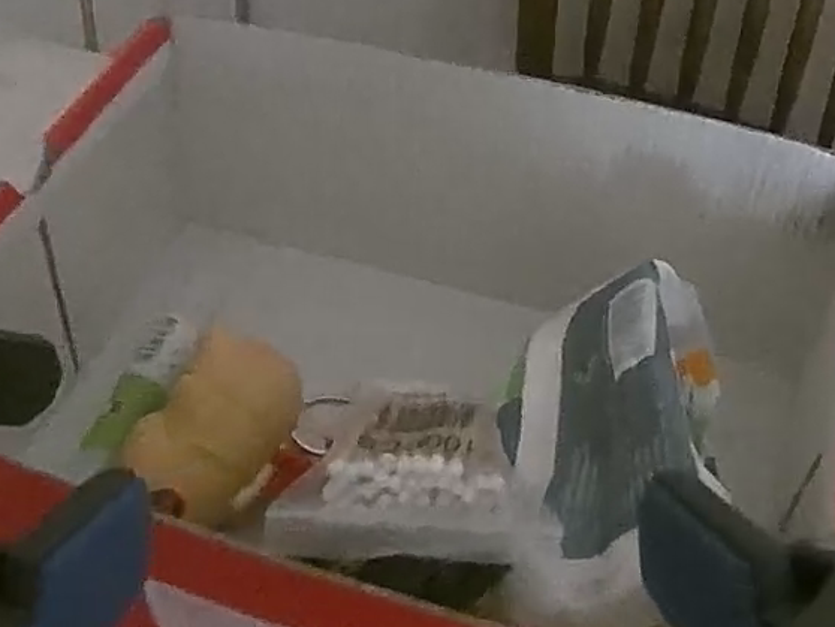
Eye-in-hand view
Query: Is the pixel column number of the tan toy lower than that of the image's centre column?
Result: yes
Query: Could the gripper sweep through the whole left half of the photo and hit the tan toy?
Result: yes
